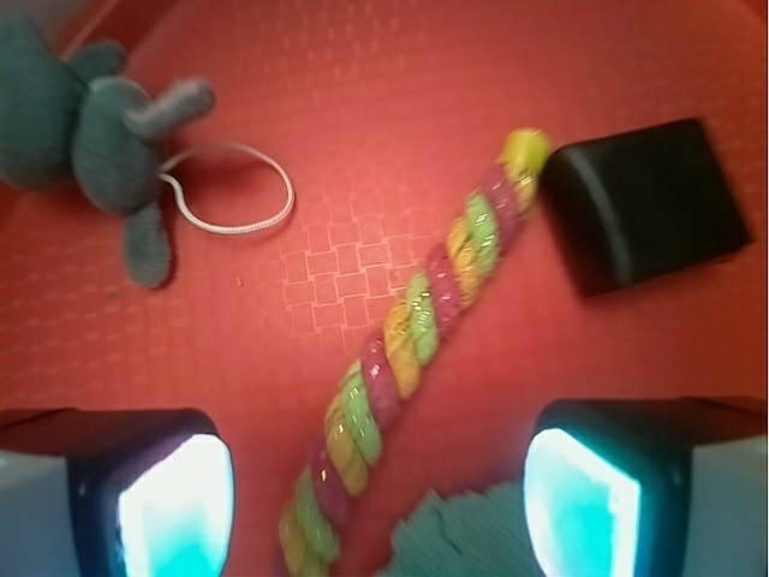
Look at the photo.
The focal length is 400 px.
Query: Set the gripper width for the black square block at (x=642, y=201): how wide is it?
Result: approximately 4.6 centimeters
